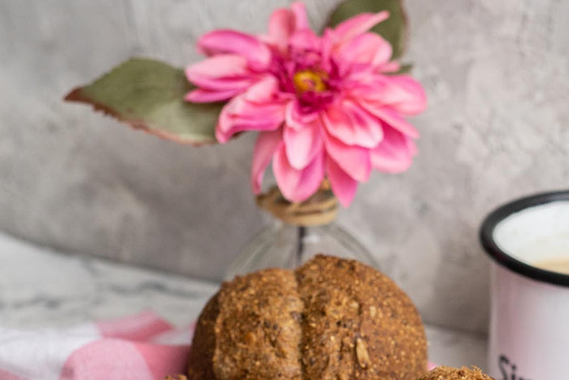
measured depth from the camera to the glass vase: 60.1 cm
